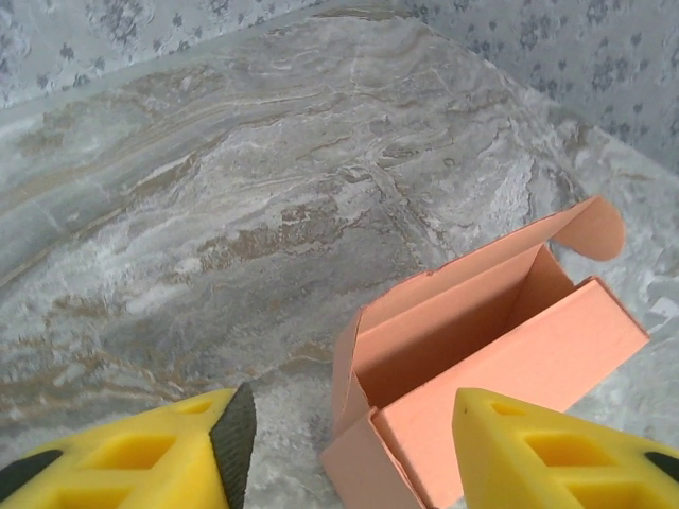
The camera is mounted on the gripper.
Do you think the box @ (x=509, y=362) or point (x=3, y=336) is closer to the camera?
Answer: The box @ (x=509, y=362)
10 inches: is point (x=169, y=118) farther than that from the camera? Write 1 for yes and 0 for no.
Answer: 1
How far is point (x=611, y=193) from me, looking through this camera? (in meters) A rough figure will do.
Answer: 0.45 meters
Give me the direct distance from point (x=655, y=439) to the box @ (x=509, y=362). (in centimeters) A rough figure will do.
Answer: 20 centimeters
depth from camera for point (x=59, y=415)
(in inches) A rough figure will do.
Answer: 9 inches
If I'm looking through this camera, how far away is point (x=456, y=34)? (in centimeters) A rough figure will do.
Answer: 65 centimeters
